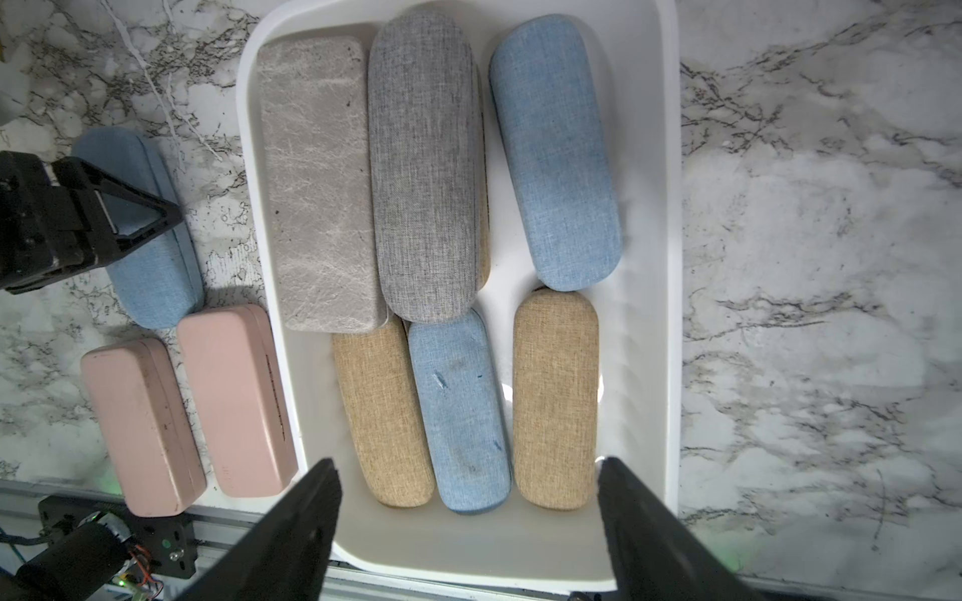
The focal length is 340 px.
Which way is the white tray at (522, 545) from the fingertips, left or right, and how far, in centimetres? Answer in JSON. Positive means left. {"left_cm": -3.7}
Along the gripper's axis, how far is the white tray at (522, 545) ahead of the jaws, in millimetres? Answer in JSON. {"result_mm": 82}
